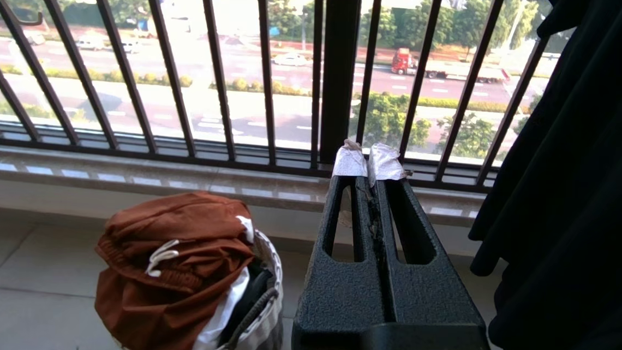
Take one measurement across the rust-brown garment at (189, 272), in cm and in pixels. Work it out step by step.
Physical size ≈ 27.1 cm
Edge pixels: (101, 272), (239, 272)
Size in pixels = 239 − 101 = 138 px
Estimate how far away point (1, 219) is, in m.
1.240
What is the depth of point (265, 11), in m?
0.798
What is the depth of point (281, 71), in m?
0.921
